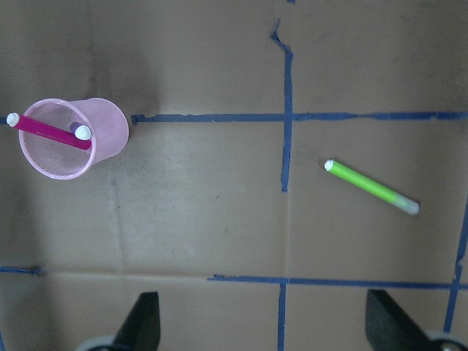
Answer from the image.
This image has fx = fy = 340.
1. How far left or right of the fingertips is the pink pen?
The horizontal offset in the image from the tool tip to the pink pen is 23.5 cm to the left.
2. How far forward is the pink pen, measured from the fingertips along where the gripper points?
The forward distance from the fingertips along the gripper's axis to the pink pen is 20.4 cm.
